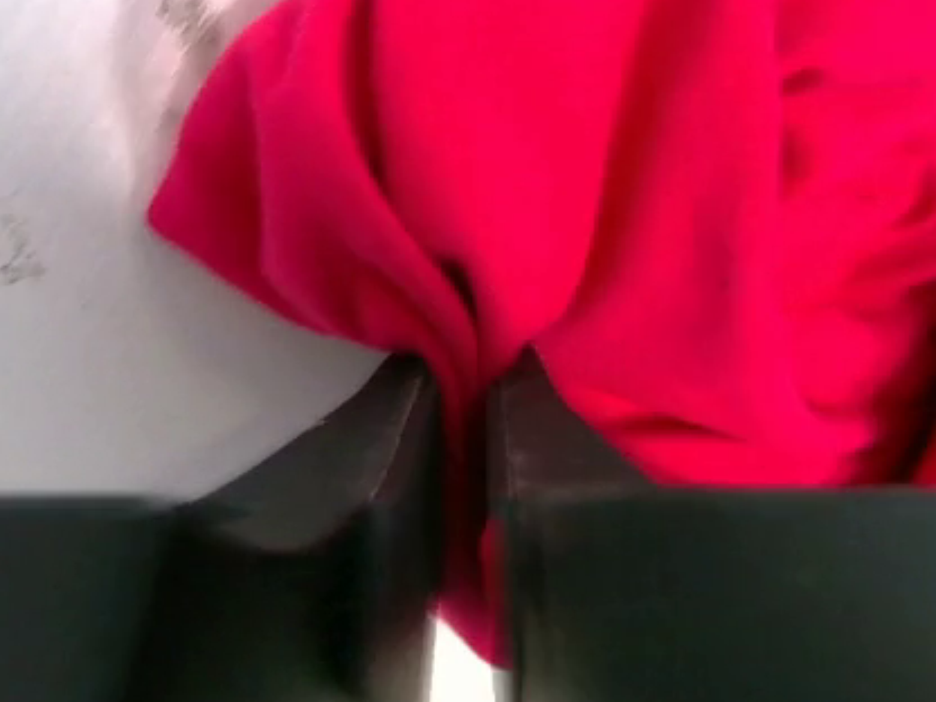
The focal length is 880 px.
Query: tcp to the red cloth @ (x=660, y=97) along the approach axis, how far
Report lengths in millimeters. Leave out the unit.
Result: 14
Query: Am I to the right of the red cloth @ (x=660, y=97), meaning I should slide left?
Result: No
